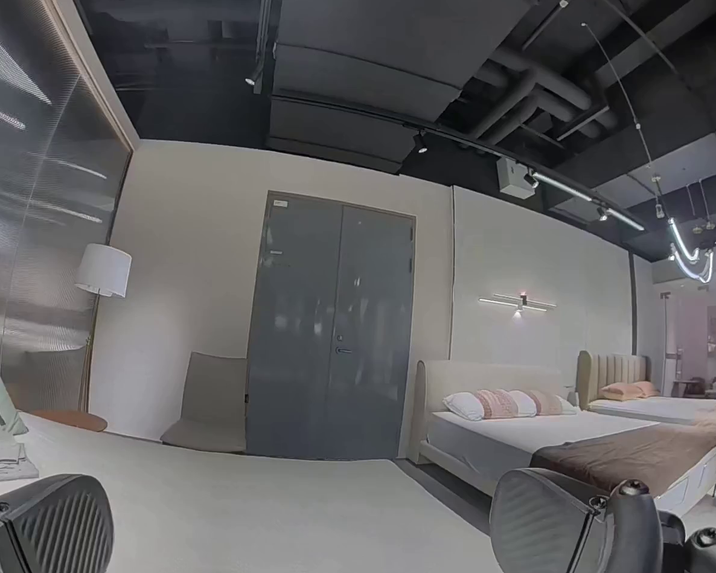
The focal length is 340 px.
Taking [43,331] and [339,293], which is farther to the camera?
[339,293]

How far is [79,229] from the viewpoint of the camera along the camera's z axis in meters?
1.93

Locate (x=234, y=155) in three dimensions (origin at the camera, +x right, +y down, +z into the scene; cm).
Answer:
(-112.2, -125.0, 293.7)

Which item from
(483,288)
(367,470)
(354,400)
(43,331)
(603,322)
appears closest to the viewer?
(367,470)

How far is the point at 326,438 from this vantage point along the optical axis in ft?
9.07

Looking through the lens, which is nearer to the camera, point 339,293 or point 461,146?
point 339,293

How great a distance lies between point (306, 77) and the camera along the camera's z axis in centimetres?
214.0

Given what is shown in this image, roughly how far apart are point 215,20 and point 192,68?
943 mm

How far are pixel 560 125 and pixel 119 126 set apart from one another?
179.50 inches

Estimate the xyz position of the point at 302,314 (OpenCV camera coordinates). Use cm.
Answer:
(-46.7, 23.5, 288.0)

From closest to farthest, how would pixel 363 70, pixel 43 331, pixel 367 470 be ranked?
pixel 367 470 → pixel 43 331 → pixel 363 70

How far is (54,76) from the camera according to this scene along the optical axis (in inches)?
48.19

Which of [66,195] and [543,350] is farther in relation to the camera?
[543,350]

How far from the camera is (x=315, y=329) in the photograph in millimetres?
2889

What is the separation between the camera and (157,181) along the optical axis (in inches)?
105.41

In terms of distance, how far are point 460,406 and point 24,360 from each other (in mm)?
3146

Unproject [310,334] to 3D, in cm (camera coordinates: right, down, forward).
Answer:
(-40.4, 40.5, 287.2)

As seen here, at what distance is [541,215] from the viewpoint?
3939 mm

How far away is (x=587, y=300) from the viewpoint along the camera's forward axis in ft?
13.00

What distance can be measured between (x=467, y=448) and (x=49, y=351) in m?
2.95

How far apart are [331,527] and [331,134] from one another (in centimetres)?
290.0

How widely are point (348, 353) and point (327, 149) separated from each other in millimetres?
1887

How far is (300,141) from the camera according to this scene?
297.6cm
